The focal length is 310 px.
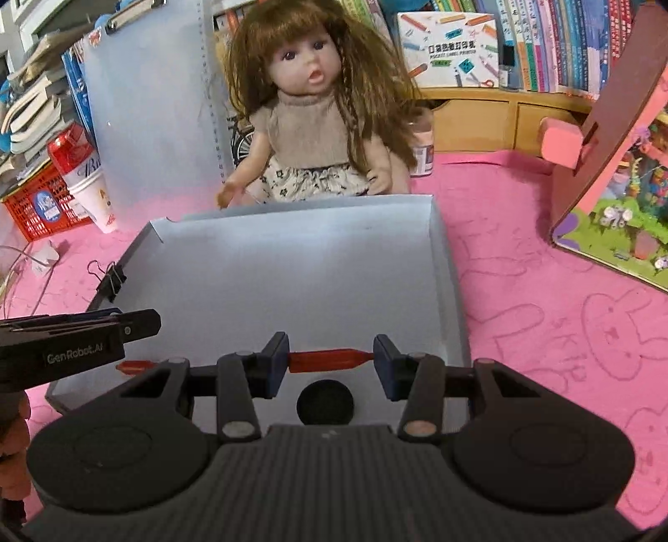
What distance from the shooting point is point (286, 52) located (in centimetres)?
21.8

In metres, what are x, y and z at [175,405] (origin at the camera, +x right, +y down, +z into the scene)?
(-0.037, 0.033, 0.062)

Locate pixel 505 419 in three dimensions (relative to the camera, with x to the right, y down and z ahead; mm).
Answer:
(38, 34, 54)

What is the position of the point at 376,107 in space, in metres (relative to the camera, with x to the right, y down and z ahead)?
(0.043, -0.149, 0.264)

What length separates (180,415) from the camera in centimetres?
5.7

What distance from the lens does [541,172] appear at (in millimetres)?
305

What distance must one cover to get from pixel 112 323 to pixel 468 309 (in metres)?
0.225

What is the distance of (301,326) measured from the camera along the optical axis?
8.52 inches

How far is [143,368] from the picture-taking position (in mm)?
197

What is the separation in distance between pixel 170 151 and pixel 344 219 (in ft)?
0.770

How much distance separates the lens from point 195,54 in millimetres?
262

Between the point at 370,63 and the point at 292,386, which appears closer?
the point at 292,386

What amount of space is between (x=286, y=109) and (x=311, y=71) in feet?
0.188

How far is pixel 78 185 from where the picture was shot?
12.64 inches

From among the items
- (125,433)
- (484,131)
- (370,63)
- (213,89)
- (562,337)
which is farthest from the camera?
(484,131)

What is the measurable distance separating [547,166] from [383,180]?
22.5cm

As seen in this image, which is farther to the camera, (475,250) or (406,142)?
(406,142)

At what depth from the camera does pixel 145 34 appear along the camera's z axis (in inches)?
9.83

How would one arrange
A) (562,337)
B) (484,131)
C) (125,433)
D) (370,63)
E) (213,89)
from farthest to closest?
(484,131), (213,89), (370,63), (562,337), (125,433)

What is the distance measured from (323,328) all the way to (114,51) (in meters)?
0.434

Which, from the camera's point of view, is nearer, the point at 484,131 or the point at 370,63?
the point at 370,63

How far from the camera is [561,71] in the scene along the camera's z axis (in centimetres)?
27.1

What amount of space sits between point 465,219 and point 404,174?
0.240ft
